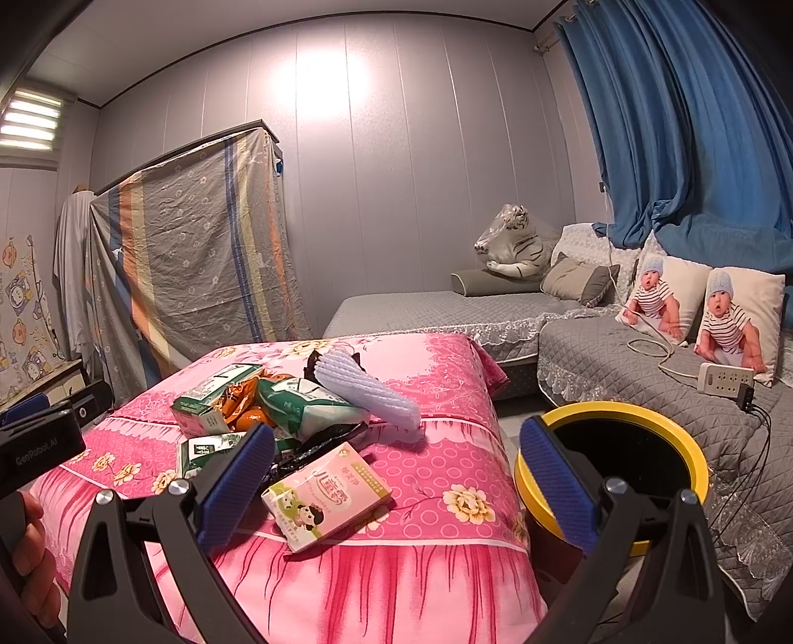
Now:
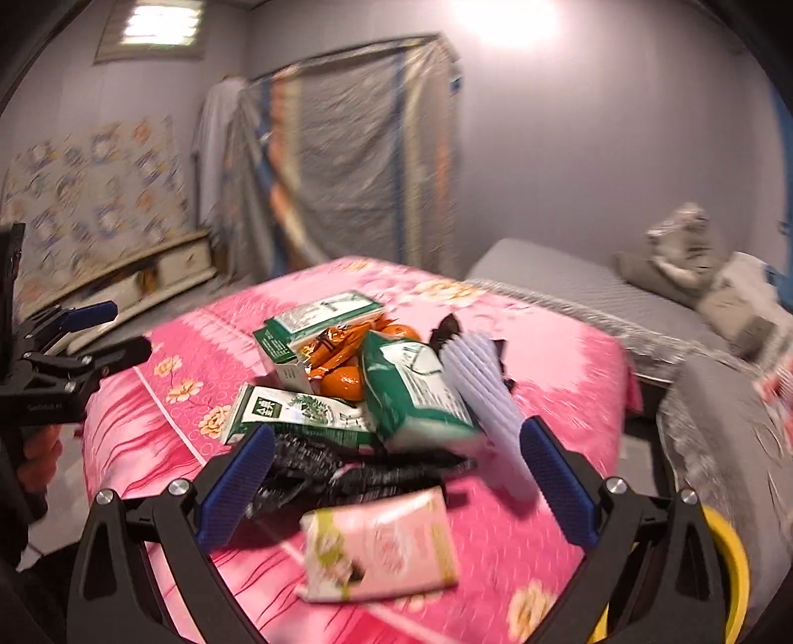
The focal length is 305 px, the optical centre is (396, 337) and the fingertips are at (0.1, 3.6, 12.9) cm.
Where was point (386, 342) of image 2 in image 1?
[273, 383]
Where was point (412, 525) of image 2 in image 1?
[339, 467]
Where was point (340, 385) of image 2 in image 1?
[251, 422]
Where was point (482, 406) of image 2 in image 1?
[354, 390]
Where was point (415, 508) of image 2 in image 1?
[335, 456]
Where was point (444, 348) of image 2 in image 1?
[315, 368]
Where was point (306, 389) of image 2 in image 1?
[227, 431]
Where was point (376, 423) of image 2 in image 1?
[287, 427]
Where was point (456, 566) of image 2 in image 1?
[385, 486]
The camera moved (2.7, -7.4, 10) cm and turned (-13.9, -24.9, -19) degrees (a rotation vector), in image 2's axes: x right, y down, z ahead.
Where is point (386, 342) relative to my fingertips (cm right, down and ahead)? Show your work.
Match in image 1: (273, 383)
Lens distortion: small
With the camera's turn undone = (273, 383) rotated by (13.9, 24.9, 19) degrees = (414, 290)
Parallax in y = 290 - 342 = -52 px
Pixels from centre = 290 - 337 = -47 px
Depth = (focal length * move down - pixels from centre * move ahead) / parallax = (305 * (-7.4) - (-47) * 10) / (-52) = (-2257 - (-470)) / (-52) = -1787 / (-52) = 34.4 cm
Right of the camera = (x - centre x) * depth / focal length = (386 - 396) * 34.4 / 305 = -1.1 cm
Down from the camera = (y - centre y) * depth / focal length = (342 - 337) * 34.4 / 305 = 0.6 cm
From the fingertips = (right, down, depth) - fingertips = (-1.1, 0.6, 34.4) - (0.1, 3.6, 12.9) = (-1.2, -3.0, 21.5) cm
Between the fingers? no
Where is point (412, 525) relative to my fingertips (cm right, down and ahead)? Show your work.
Match in image 1: (339, 467)
Lens distortion: too large to triangulate
Estimated depth: about 16.8 cm
Right of the camera: about 1.0 cm
Down from the camera: about 12.1 cm
From the fingertips = (right, down, depth) - fingertips = (1.0, 12.1, 16.8) - (0.1, 3.6, 12.9) = (0.9, 8.5, 3.9) cm
Between the fingers? no
